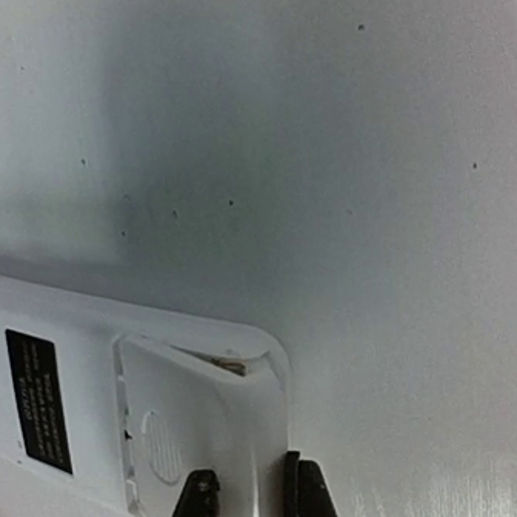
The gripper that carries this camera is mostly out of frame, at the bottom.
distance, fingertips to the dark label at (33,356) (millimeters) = 58
